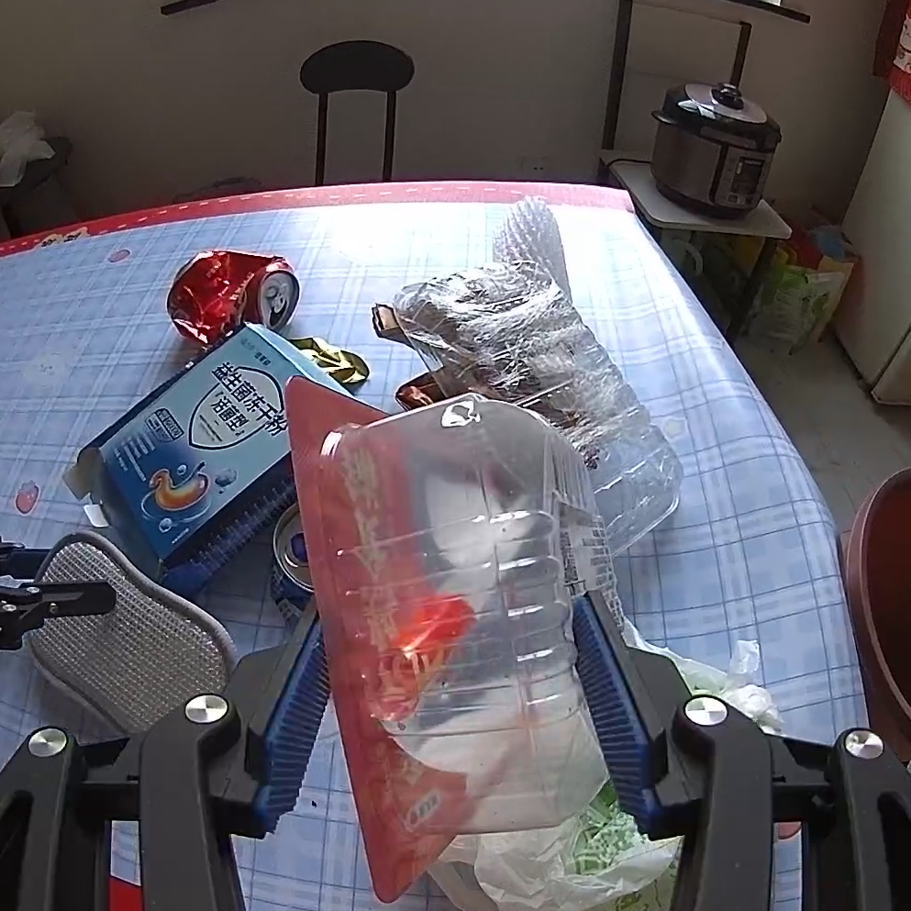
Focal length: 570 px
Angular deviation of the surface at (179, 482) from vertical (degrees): 89°
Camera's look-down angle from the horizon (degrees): 55°
